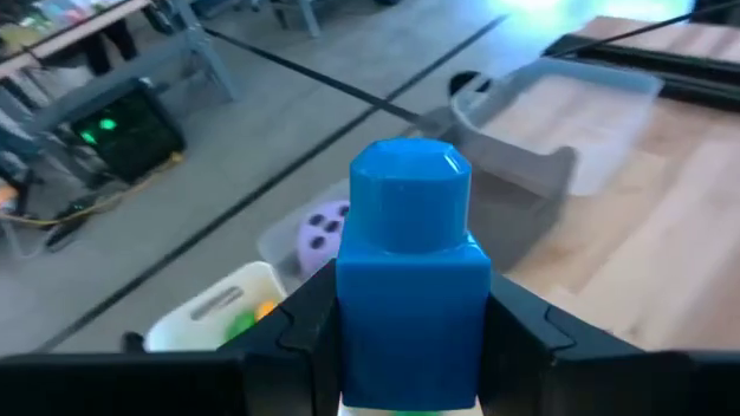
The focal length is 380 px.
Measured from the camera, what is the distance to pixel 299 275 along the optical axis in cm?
38.6

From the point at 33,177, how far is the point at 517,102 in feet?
11.407

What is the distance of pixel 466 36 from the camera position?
2.610 metres

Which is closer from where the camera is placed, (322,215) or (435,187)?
(435,187)

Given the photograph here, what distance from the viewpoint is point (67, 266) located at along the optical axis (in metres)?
2.089

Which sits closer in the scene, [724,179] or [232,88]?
[724,179]

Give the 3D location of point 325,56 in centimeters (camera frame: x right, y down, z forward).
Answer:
(-35.1, -120.3, 303.2)

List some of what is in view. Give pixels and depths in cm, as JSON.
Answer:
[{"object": "blue brick", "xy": [410, 272], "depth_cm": 7.9}]

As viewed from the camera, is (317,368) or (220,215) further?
(220,215)

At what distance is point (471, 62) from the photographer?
2.369 m

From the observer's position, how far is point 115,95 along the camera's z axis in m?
2.271

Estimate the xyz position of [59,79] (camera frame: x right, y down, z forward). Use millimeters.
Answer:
(-2136, -883, 2612)

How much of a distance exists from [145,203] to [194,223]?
0.503 metres

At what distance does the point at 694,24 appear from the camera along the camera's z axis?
58.6cm

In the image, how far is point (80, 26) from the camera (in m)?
2.118

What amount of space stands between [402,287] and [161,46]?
2.908m

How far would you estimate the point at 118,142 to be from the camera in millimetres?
2394

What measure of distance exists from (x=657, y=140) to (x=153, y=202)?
2469 mm
